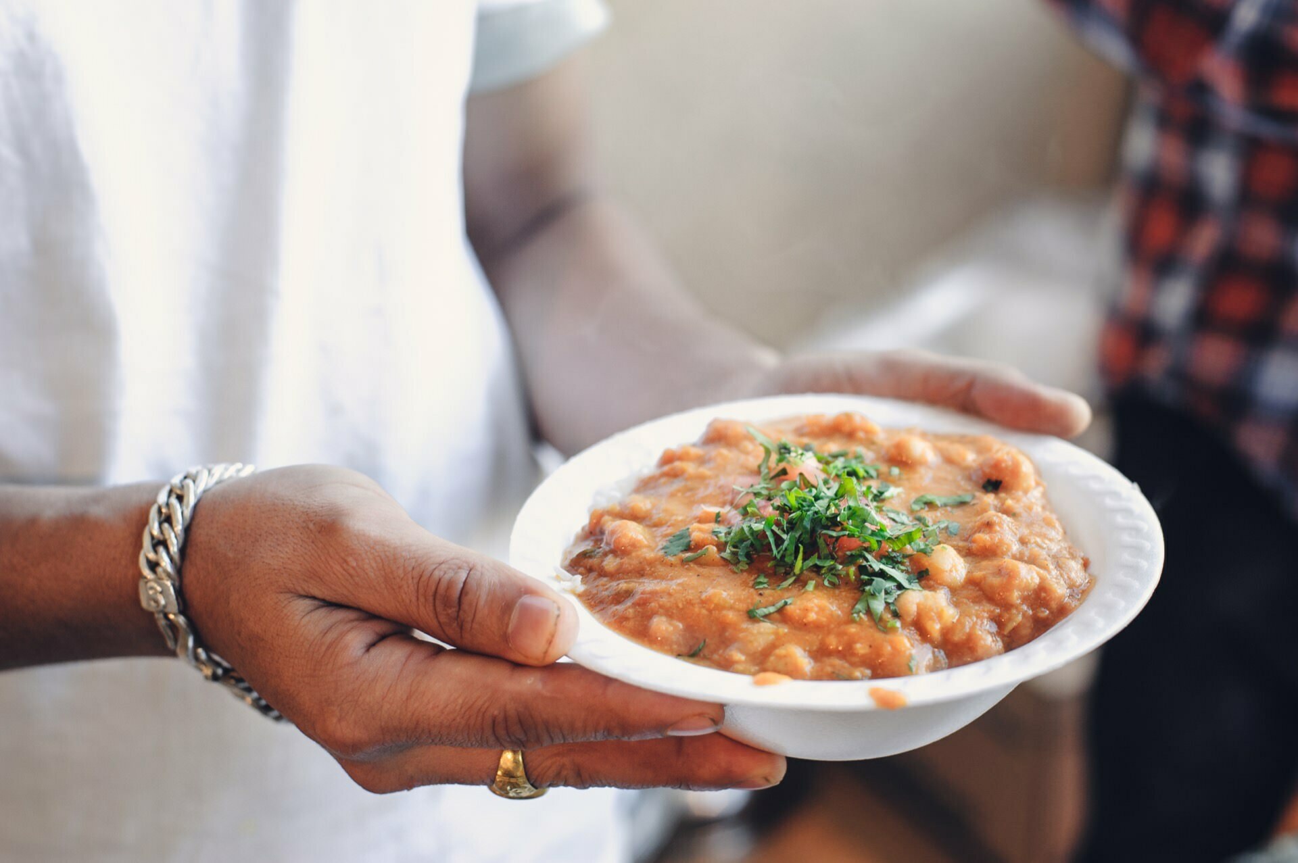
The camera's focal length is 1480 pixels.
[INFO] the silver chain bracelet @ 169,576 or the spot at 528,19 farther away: the spot at 528,19
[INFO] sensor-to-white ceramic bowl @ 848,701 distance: 370 mm
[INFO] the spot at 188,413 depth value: 489 mm
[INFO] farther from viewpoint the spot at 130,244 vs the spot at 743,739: the spot at 130,244
